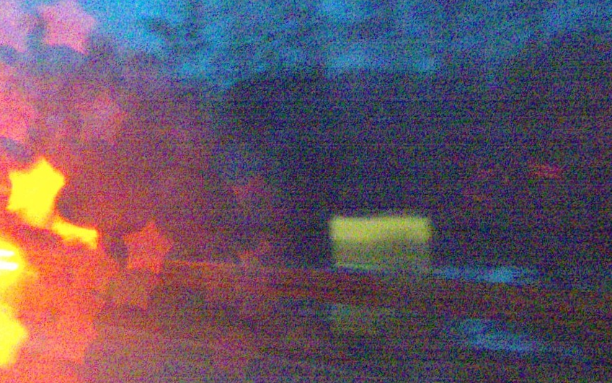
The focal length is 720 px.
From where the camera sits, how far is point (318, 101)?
136ft

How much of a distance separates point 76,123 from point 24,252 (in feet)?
113

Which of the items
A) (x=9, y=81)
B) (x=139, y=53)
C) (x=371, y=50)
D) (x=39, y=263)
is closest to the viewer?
(x=39, y=263)

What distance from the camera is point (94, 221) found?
40.9m

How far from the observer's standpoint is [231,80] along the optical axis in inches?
1694

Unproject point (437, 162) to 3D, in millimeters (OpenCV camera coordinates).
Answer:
(6138, -1302, 33893)

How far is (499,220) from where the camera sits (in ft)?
88.4

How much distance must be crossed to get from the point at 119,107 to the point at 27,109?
12.8 m

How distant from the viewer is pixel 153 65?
39054 mm

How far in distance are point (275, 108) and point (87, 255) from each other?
30.9 m

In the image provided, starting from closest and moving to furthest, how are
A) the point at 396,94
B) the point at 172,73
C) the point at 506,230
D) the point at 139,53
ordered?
the point at 506,230, the point at 396,94, the point at 139,53, the point at 172,73

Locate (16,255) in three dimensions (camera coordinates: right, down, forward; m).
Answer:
(-2.75, 0.59, 6.74)

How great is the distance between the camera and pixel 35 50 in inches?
1939

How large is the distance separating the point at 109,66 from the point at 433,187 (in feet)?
71.5

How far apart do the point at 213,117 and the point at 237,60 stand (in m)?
5.78

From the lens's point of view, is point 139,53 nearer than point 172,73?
Yes

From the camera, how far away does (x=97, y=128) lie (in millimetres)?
39789

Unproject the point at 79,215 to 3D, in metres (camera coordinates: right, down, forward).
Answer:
(-12.86, 1.30, 40.46)

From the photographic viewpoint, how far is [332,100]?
115 feet

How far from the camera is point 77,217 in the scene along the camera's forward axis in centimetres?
4261

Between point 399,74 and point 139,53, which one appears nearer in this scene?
point 399,74

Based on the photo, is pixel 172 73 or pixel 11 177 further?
pixel 11 177

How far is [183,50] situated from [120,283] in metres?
27.0
